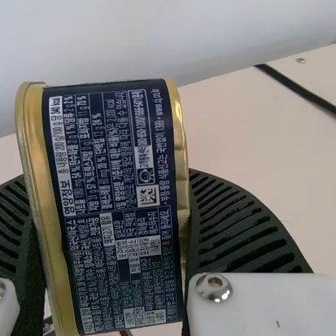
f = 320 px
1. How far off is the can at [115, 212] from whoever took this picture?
9.5 centimetres
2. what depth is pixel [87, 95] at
8.8 centimetres
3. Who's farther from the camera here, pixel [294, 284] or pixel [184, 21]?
Pixel [184, 21]
